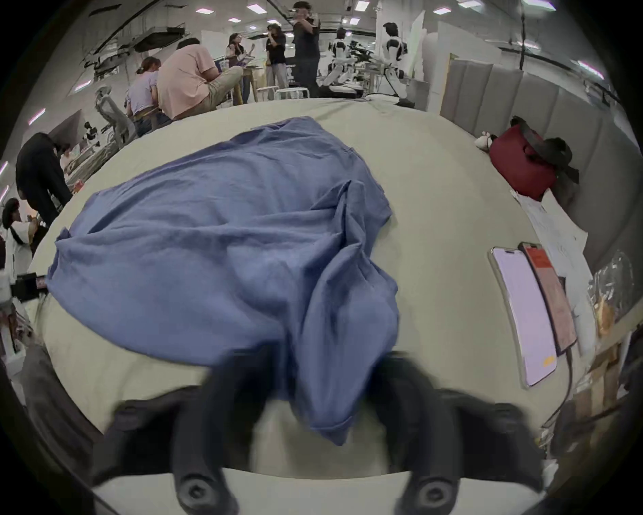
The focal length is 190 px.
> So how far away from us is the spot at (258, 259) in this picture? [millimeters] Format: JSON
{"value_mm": 140}
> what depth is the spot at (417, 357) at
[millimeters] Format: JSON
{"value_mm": 109}
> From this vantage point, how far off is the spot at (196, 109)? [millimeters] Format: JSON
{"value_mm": 898}
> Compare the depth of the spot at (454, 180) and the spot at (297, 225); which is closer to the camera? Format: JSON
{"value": "spot at (297, 225)"}
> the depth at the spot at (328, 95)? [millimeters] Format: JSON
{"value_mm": 2582}
